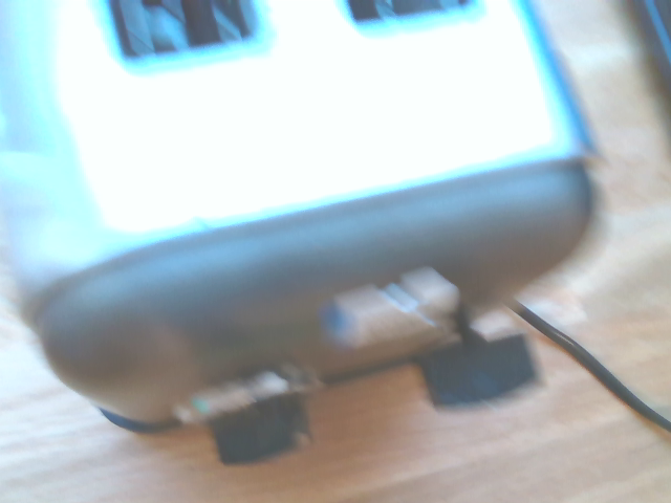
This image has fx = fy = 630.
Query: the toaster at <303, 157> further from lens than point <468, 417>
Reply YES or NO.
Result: NO
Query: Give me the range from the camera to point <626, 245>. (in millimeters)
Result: 351 mm
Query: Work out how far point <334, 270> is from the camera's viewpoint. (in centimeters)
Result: 15.2 cm
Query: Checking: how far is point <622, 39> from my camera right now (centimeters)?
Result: 39.2 cm
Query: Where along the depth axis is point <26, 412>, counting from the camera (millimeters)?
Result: 281 mm
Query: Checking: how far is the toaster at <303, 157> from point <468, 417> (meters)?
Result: 0.208 m
